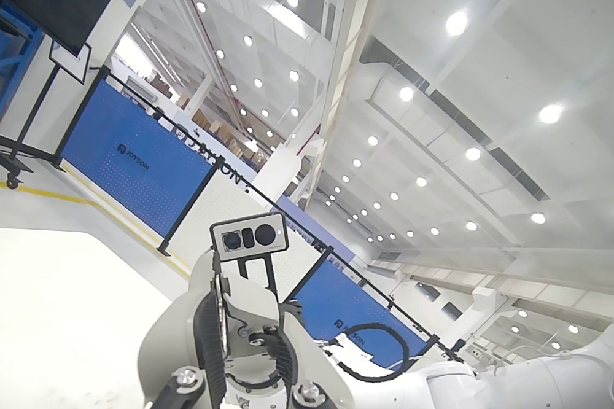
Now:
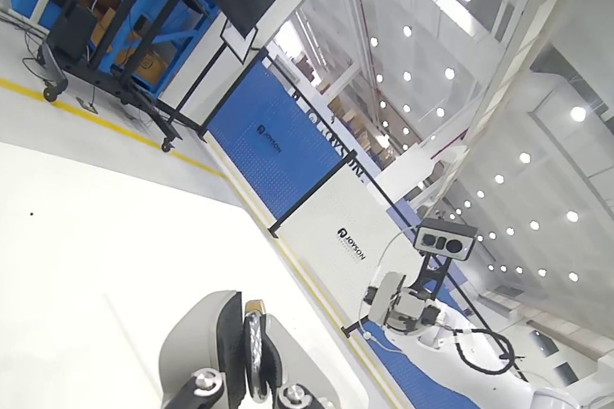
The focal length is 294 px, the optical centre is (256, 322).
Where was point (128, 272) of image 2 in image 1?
out of view
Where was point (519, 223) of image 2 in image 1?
[382, 197]
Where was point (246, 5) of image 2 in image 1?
[75, 25]
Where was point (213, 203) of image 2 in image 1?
[30, 234]
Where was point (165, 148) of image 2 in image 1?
[11, 184]
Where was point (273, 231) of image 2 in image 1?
[163, 250]
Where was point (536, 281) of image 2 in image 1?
[408, 242]
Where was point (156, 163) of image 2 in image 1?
[4, 203]
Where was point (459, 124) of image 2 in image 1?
[313, 121]
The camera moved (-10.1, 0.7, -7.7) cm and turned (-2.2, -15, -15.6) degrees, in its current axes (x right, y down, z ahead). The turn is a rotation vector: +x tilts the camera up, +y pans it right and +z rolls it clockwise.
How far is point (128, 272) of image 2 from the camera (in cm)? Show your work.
Same point in image 1: out of view, so can't triangulate
Estimated depth ≈ 32.4 cm
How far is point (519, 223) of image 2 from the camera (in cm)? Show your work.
Same point in image 1: (382, 197)
Lens distortion: too large to triangulate
Estimated depth ≈ 488.9 cm
